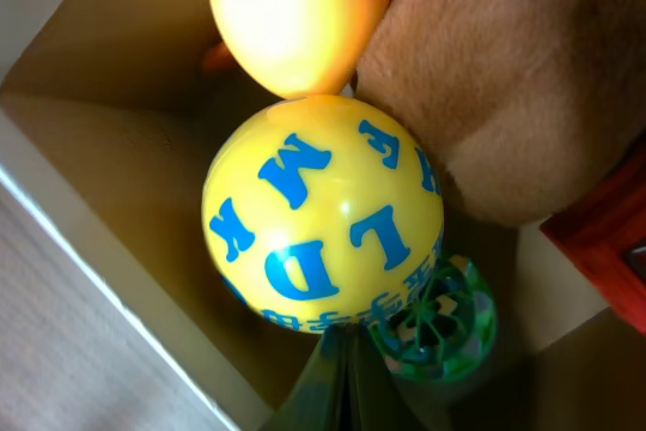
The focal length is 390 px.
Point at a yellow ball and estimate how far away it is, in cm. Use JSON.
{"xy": [323, 213], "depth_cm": 8.0}
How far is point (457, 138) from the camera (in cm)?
9.2
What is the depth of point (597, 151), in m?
0.088
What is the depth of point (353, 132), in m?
0.084
